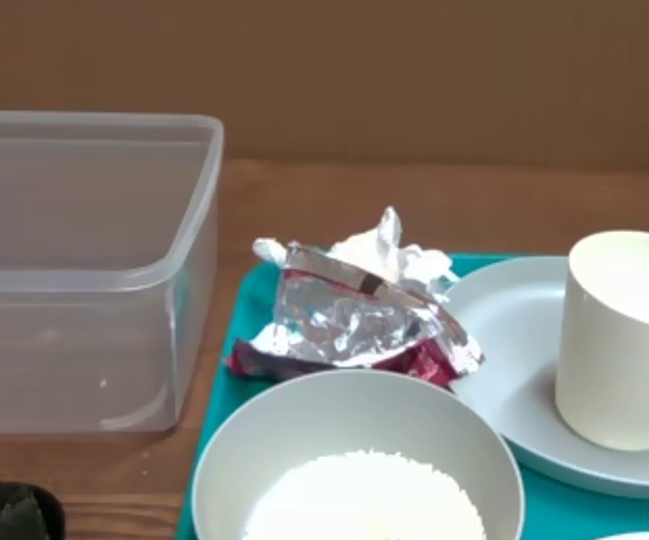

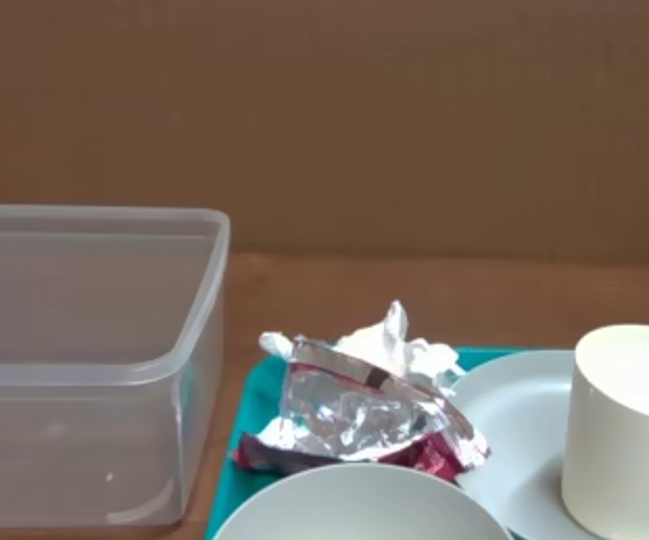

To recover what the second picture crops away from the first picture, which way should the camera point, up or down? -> down
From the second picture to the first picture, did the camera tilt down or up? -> down
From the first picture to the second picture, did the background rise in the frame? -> no
